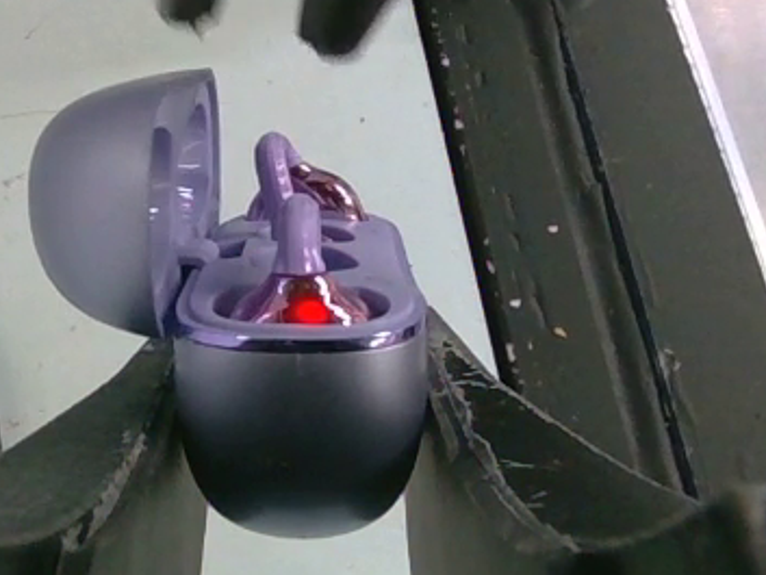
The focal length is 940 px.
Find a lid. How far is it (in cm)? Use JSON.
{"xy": [129, 146], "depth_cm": 9.5}
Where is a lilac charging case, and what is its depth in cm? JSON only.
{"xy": [300, 395], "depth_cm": 9.1}
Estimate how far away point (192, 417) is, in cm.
9.6
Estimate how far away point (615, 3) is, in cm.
44.5
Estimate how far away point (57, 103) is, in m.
0.40
